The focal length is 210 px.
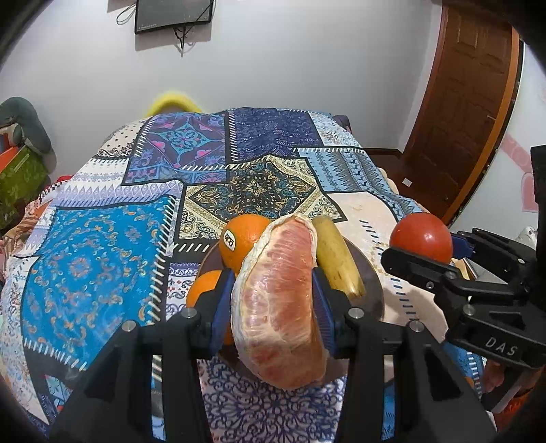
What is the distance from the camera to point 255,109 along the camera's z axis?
0.505 m

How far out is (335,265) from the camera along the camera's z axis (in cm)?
19.5

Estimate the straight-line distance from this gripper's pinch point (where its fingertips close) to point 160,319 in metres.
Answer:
0.128

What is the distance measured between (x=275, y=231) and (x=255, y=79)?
48.31 inches

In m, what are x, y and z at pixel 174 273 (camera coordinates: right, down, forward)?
(-0.109, 0.060, 0.208)

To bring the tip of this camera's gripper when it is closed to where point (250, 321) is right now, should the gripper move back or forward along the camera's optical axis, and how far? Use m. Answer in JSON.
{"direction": "back", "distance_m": 0.042}

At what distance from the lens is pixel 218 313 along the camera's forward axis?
0.080 m

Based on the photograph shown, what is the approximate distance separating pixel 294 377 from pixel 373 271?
0.169 metres

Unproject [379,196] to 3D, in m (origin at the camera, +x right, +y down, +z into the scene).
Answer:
(0.195, -0.044, 0.354)

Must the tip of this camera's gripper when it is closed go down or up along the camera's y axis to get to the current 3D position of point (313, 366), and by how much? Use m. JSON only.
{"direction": "down", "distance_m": 0.042}

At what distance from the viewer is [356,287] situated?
17.9 cm

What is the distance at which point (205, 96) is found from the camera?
1.000 metres

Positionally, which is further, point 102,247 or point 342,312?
point 102,247

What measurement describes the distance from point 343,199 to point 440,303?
27.0 centimetres

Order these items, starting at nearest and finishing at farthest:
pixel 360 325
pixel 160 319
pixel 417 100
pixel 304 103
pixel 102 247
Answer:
pixel 360 325 < pixel 160 319 < pixel 102 247 < pixel 304 103 < pixel 417 100

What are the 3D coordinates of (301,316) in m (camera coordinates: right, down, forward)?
(0.014, 0.049, 0.097)

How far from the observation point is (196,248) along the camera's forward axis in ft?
0.799

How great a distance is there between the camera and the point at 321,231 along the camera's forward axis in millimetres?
222

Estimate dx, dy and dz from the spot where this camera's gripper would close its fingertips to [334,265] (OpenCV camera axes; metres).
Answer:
(0.059, 0.010, 0.066)

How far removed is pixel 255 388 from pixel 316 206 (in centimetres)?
25.7

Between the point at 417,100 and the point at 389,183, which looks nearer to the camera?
the point at 389,183

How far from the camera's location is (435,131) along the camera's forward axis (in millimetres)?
1365

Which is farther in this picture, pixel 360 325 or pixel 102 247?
pixel 102 247

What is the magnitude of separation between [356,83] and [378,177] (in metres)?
1.263

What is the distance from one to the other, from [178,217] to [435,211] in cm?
184.0

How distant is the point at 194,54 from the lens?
794 mm

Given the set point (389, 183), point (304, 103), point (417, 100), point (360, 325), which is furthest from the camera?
point (417, 100)
